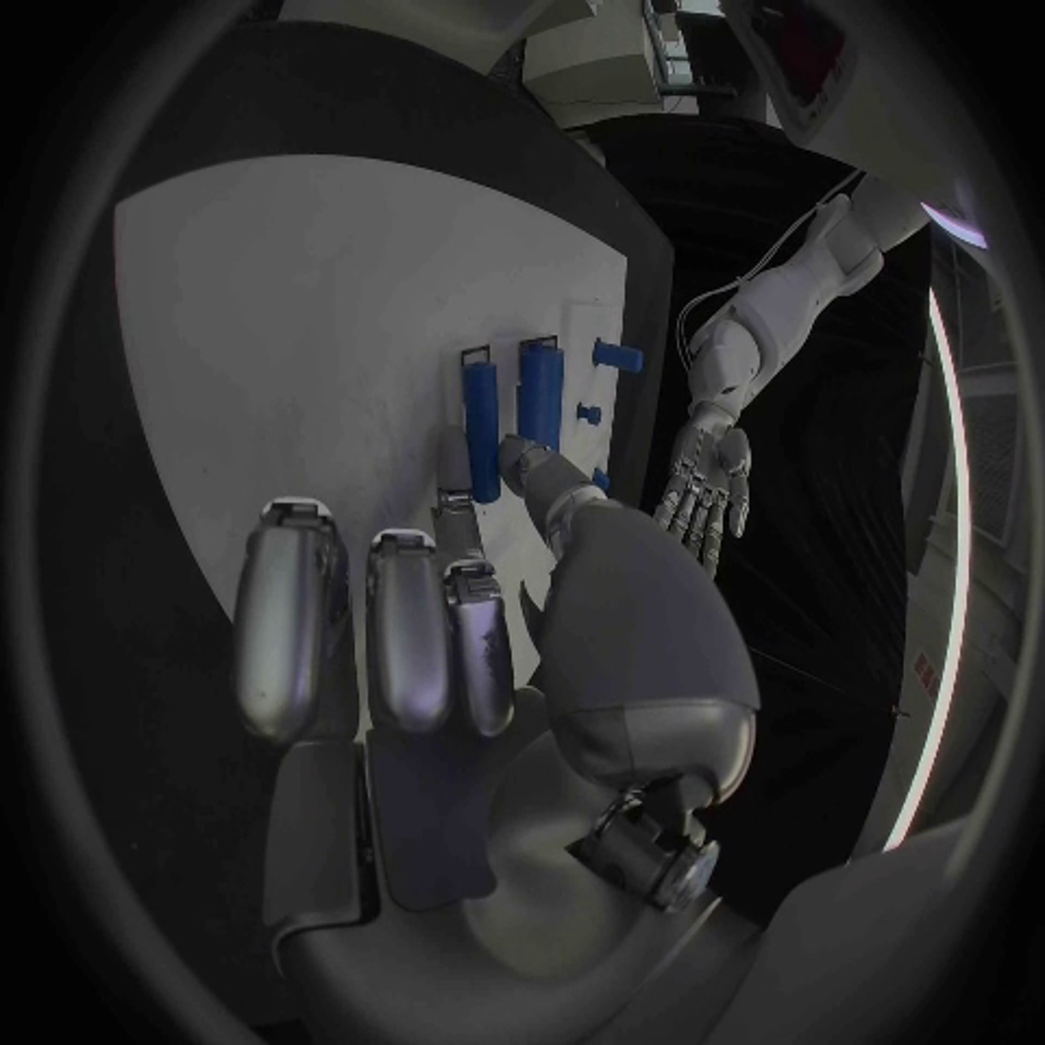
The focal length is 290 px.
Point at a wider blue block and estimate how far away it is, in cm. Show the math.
Position in the image: (538, 392)
Edge pixels: (519, 393), (563, 395)
Span in the image = √((563 - 519)² + (395 - 393)²) = 44 px
True span ≈ 2.4 cm
Distance = focal length · true span / span in the image = 290 · 2.4 / 44 = 15.8 cm
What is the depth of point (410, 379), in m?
0.115
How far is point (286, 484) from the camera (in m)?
0.084
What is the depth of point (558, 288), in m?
0.182
